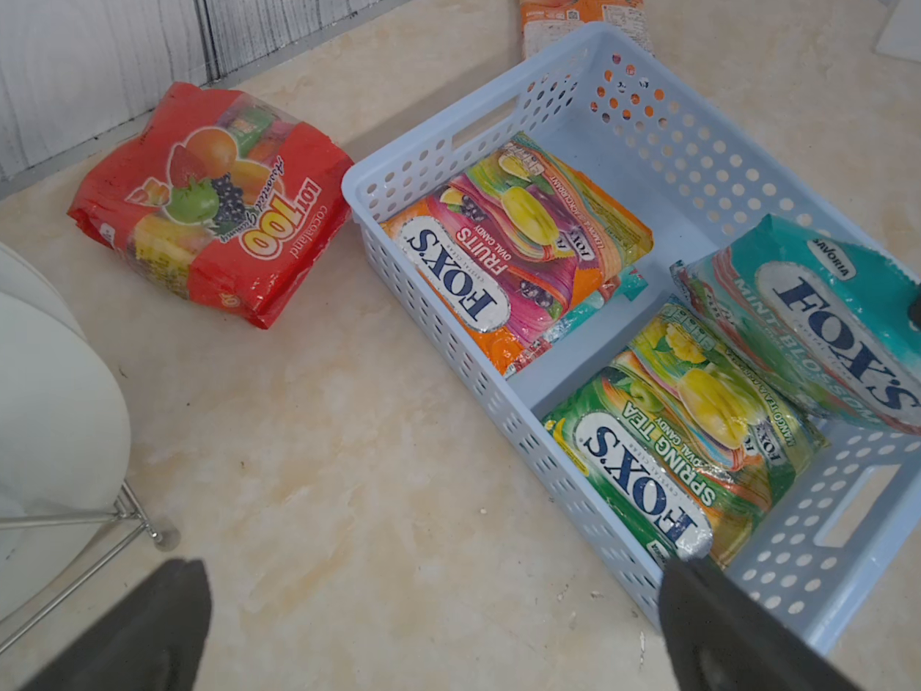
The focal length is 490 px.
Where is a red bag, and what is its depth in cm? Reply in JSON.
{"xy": [214, 201], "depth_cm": 33.4}
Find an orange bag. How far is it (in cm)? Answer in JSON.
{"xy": [561, 2], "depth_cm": 47.4}
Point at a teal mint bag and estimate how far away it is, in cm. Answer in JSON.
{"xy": [806, 301], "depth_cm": 23.5}
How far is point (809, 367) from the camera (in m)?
0.266
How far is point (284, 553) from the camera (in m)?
0.293
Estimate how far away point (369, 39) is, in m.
0.470
